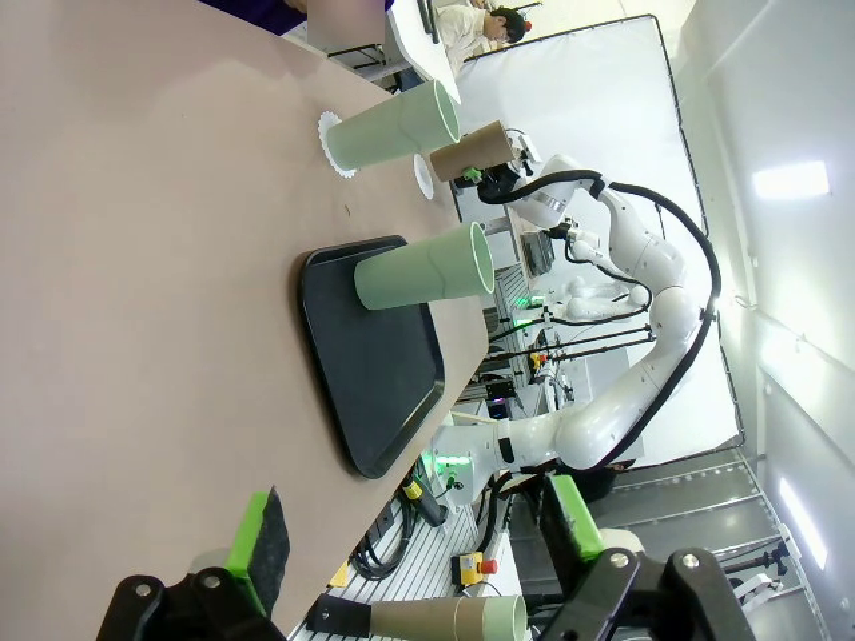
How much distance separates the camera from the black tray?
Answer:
61.3 cm
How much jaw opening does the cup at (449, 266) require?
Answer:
7.0 cm
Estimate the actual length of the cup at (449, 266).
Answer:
16.9 cm
